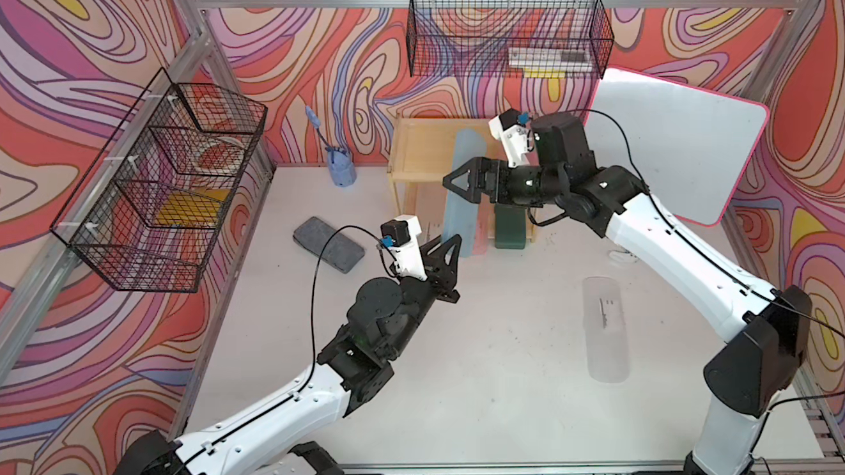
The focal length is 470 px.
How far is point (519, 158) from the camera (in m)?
0.71
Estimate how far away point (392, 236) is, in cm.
62.8
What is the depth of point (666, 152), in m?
0.97
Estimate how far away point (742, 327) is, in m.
0.46
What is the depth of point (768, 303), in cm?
47.3
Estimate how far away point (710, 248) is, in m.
0.52
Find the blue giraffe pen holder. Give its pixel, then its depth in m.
(342, 171), 1.147 m
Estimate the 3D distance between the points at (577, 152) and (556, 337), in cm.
46.9
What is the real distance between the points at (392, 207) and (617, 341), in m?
0.53
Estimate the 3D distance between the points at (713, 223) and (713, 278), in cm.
60.5
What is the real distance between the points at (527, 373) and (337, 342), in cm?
40.8
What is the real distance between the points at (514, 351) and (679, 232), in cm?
48.3
